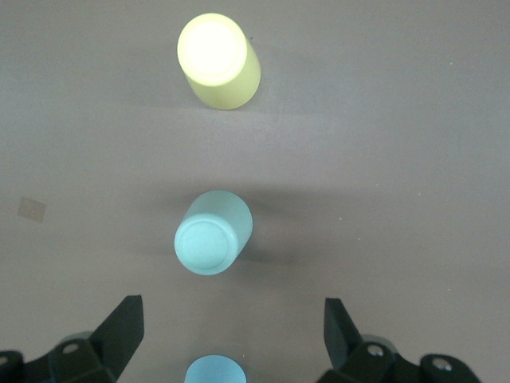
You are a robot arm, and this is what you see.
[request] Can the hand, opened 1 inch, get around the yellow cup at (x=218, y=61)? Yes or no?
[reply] No.
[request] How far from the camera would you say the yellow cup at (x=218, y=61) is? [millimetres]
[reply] I'd say 248 millimetres.
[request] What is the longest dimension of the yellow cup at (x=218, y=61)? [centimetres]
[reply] Looks like 9.3 centimetres.
